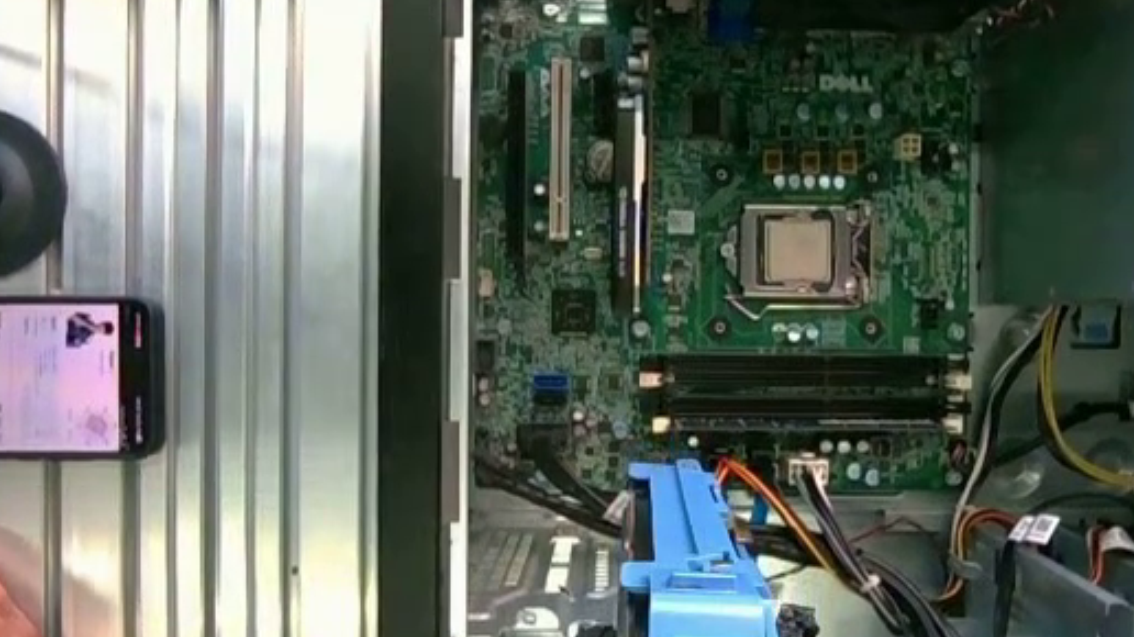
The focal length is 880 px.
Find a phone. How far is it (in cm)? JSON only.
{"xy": [56, 378], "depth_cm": 42.1}
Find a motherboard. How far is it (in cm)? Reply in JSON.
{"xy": [724, 227], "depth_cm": 42.6}
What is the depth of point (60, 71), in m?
0.431
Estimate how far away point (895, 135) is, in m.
0.428
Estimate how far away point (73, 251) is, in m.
0.432
